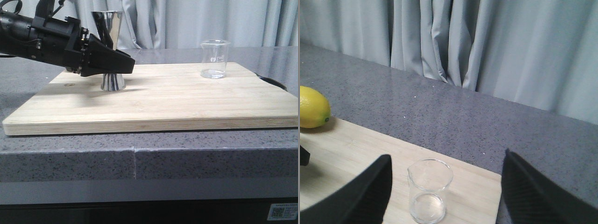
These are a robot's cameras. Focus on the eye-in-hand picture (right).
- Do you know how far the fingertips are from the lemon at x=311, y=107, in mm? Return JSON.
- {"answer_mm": 326}
